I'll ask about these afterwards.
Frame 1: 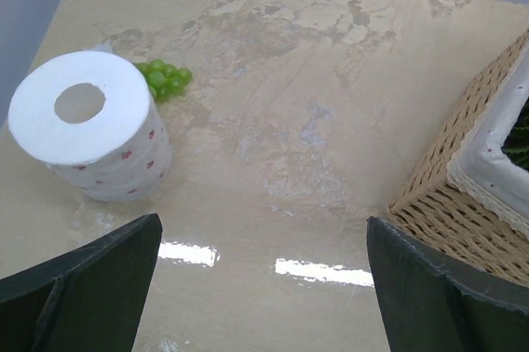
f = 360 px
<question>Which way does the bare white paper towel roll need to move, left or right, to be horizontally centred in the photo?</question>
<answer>Right.</answer>
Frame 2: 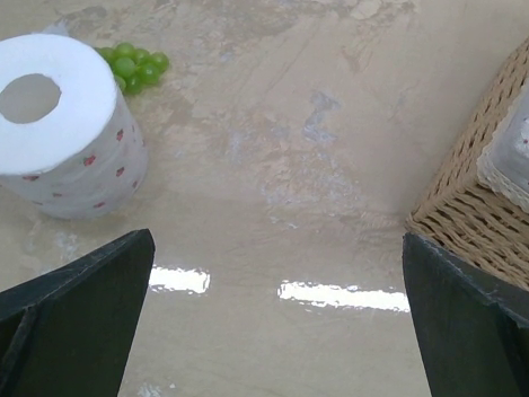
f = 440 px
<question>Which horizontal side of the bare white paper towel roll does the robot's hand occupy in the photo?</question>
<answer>Right.</answer>
